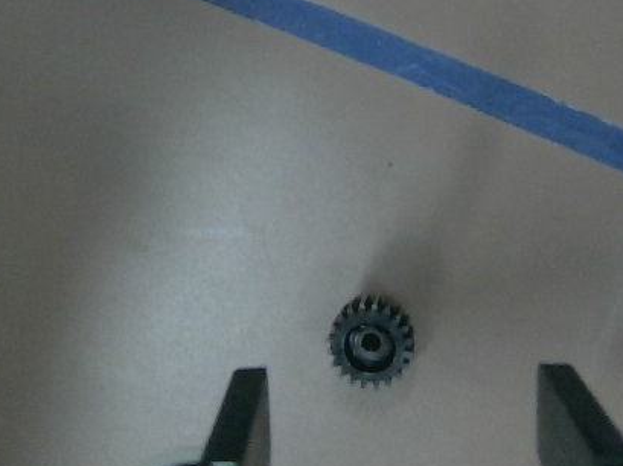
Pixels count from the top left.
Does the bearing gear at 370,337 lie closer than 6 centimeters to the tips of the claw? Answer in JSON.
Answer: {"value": true}
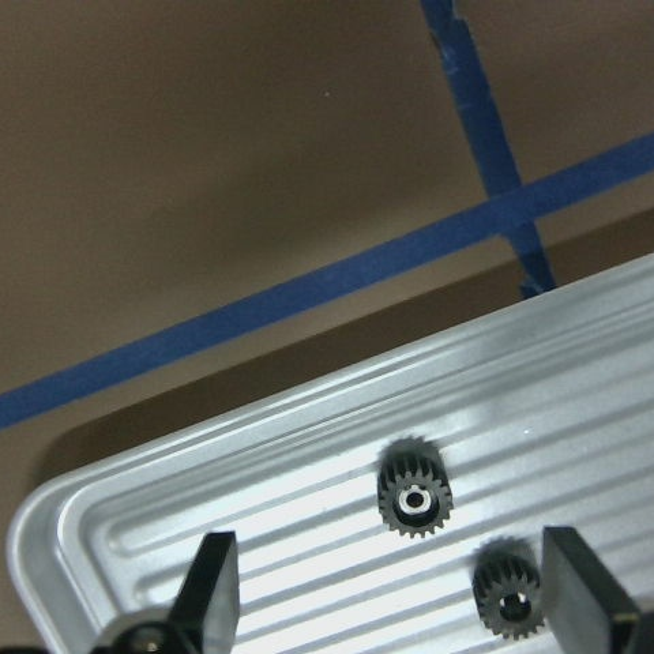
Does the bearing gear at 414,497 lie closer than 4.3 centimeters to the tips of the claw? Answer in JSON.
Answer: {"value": true}
